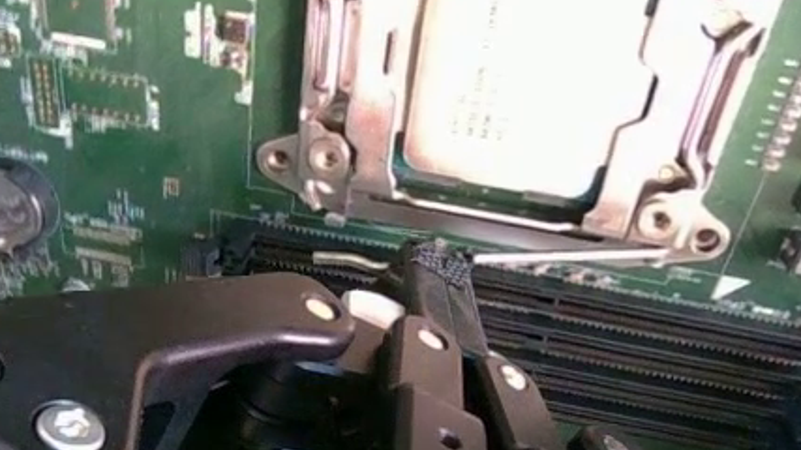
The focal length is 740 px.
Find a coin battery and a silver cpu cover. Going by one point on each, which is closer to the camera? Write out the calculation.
Coin battery: at (8, 210), depth ≈ 17.8 cm
Silver cpu cover: at (340, 74), depth ≈ 14.6 cm
Compare the depths: 14.6 < 17.8
Closer to the camera: silver cpu cover
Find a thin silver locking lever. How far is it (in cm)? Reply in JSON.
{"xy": [599, 254], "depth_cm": 16.1}
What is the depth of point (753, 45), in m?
0.132
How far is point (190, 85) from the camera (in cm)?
15.9
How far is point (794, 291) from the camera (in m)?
0.161
